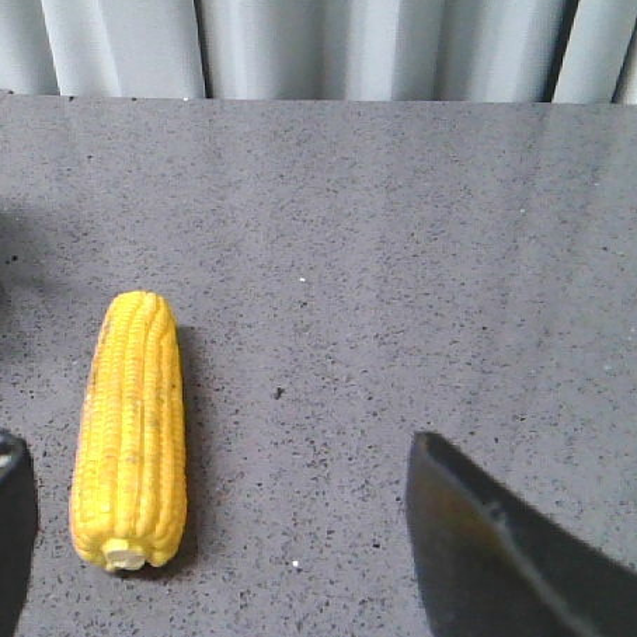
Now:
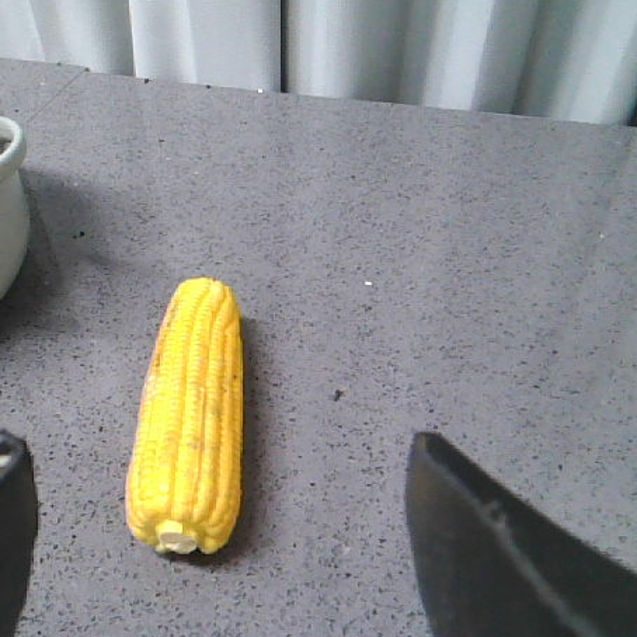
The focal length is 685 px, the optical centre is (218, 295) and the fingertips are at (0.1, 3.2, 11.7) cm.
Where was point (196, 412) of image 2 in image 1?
[133, 427]
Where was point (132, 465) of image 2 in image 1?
[74, 487]
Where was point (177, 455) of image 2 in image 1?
[117, 472]
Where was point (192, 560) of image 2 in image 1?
[145, 575]
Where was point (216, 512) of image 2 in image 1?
[161, 525]
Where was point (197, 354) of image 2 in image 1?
[132, 368]
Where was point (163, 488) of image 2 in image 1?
[104, 508]
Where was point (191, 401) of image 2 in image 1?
[128, 416]
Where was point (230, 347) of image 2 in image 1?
[166, 357]
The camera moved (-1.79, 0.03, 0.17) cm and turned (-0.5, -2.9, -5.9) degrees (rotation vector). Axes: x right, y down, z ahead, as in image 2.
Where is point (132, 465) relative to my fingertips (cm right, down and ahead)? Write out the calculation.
Match in image 1: (74, 487)
Lens distortion: small
Without the rotation = (74, 487) rotated by (0.5, 2.9, 5.9) degrees = (92, 465)
Shift in x = 92 - 132 = -40 px
Pixels from centre = 92 - 218 = -126 px
Depth = (focal length * move right - pixels from centre * move ahead) / shift = (685 * (-1.79) - (-126) * 0.17) / (-40) = (-1226.15 - (-21.42)) / (-40) = -1204.73 / (-40) = 30.1 cm
Right of the camera = (x - centre x) * depth / focal length = (132 - 218) * 30.1 / 685 = -3.8 cm
Down from the camera = (y - centre y) * depth / focal length = (465 - 295) * 30.1 / 685 = 7.5 cm
From the fingertips = (right, down, depth) - fingertips = (-3.8, 7.5, 30.1) - (0.1, 3.2, 11.7) = (-3.9, 4.3, 18.4) cm
Is that point where the fingertips would close? no
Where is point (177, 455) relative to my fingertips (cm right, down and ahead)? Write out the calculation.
Match in image 1: (117, 472)
Lens distortion: small
Without the rotation = (117, 472) rotated by (0.5, 2.9, 5.9) degrees = (135, 455)
Shift in x = 135 - 177 = -42 px
Pixels from centre = 135 - 218 = -83 px
Depth = (focal length * move right - pixels from centre * move ahead) / shift = (685 * (-1.79) - (-83) * 0.17) / (-42) = (-1226.15 - (-14.11)) / (-42) = -1212.04 / (-42) = 28.9 cm
Right of the camera = (x - centre x) * depth / focal length = (177 - 218) * 28.9 / 685 = -1.7 cm
Down from the camera = (y - centre y) * depth / focal length = (455 - 295) * 28.9 / 685 = 6.8 cm
From the fingertips = (right, down, depth) - fingertips = (-1.7, 6.8, 28.9) - (0.1, 3.2, 11.7) = (-1.8, 3.6, 17.2) cm
Is that point where the fingertips would close? no
